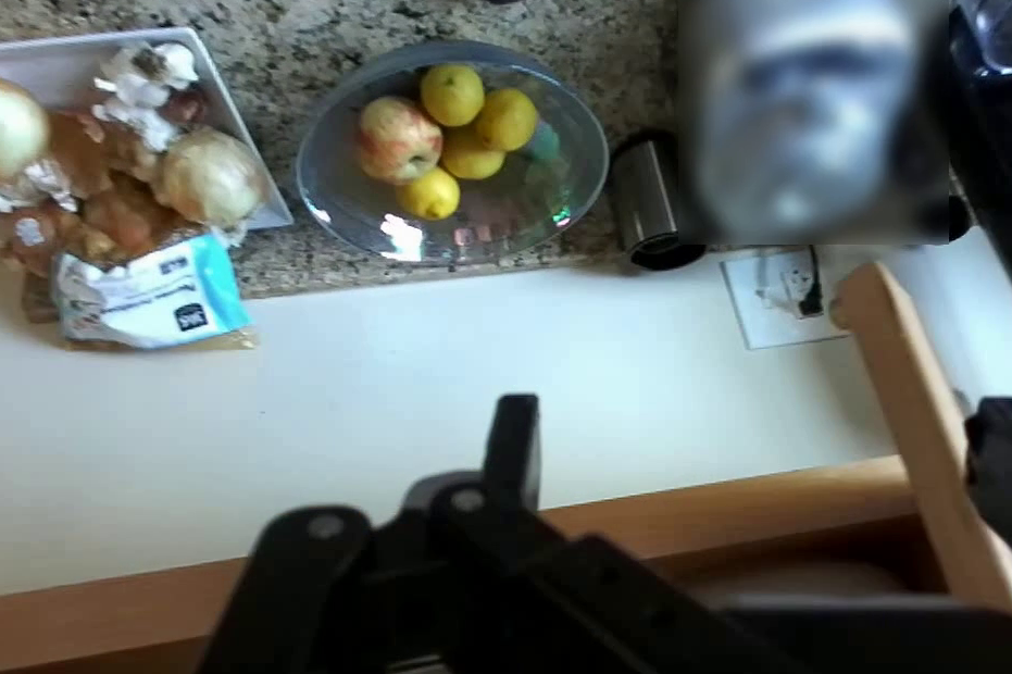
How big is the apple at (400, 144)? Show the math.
Actual span ≈ 8.2 cm
Opposite edges: (400, 98), (400, 184)
Span in pixels = 184 − 98 = 86 px
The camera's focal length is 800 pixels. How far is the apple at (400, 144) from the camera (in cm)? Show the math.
Depth = focal length × actual span / span in pixels = 800 × 8.2 / 86 = 76.3 cm
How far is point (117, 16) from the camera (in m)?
0.648
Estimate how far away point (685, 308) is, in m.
0.957
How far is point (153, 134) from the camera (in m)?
0.708
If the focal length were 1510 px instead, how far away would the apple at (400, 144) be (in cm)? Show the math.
Depth = focal length × actual span / span in pixels = 1510 × 8.2 / 86 = 144.0 cm
